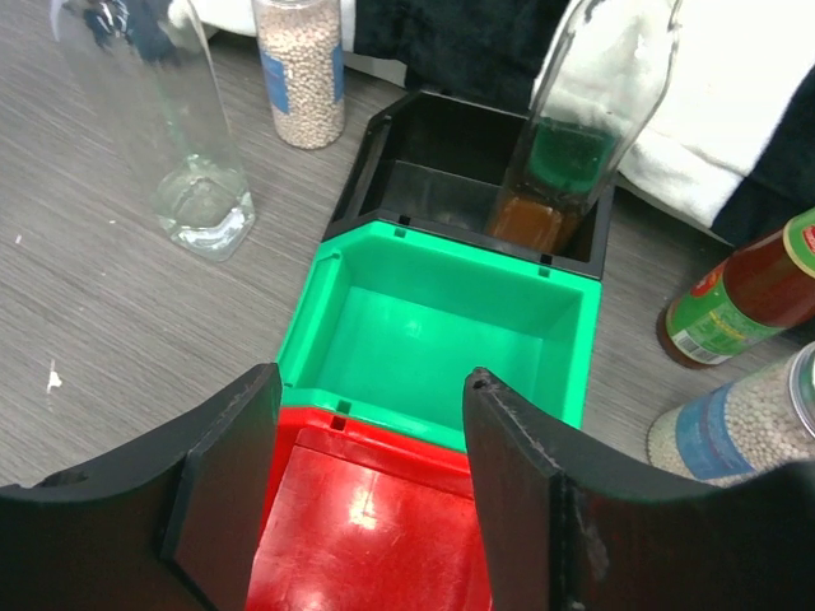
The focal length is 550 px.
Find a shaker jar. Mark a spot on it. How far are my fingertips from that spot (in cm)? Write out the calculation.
Where the fingertips would meet: pixel (366, 379), depth ≈ 14.9 cm
Shaker jar: pixel (299, 47), depth ≈ 36.2 cm
Forward = object depth - fingertip depth = 36.2 - 14.9 = 21.3 cm
Right of the fingertips ≈ -4.9 cm
Down from the fingertips ≈ -19.3 cm
Distance = sqrt(forward^2 + right^2 + down^2) = sqrt(21.3^2 + (-4.9)^2 + (-19.3)^2) = 29.2 cm
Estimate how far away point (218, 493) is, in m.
0.095
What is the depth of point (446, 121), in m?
0.400
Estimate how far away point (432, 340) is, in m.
0.387
